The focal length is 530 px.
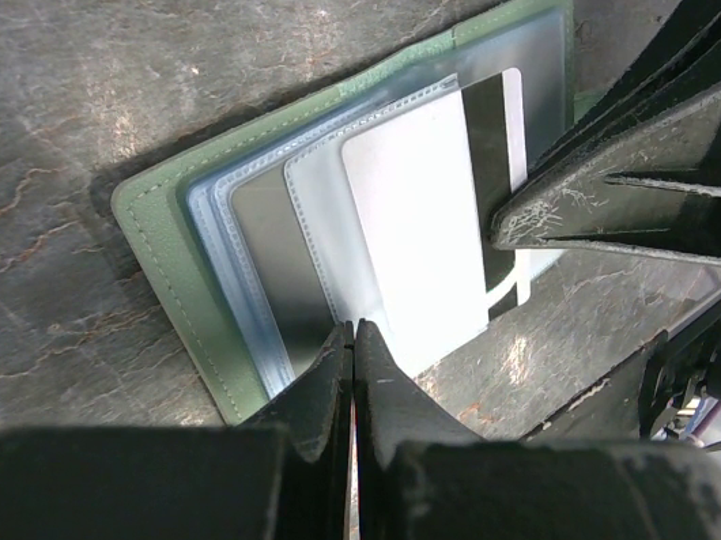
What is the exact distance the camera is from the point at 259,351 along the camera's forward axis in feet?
0.456

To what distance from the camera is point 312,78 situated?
12.9 centimetres

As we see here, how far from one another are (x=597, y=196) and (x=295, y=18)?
99 mm

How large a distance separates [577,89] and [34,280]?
0.190 m

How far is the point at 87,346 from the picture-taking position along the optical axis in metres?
0.115

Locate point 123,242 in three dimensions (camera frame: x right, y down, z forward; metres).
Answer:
(-0.050, -0.006, 0.113)

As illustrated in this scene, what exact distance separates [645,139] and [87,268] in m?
0.147

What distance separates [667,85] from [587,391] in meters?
0.204

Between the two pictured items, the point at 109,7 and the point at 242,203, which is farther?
the point at 242,203

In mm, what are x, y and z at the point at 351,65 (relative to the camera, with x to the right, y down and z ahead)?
(-2, -52, 135)

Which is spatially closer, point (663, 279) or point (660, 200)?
point (660, 200)

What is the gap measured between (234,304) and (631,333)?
0.898ft

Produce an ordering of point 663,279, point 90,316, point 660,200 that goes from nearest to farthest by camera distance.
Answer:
1. point 90,316
2. point 660,200
3. point 663,279

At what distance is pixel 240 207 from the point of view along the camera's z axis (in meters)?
0.122

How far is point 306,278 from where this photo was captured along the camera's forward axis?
0.139 m

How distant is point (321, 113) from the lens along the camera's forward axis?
131 mm

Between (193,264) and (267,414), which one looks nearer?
(267,414)

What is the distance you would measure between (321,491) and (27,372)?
0.296 feet

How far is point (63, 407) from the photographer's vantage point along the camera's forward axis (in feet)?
0.379

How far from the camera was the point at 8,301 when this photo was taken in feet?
0.335

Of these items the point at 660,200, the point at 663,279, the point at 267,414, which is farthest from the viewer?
the point at 663,279

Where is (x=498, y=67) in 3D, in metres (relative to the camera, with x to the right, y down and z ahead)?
(0.042, -0.061, 0.160)

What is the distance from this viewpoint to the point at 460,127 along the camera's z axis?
5.98 inches
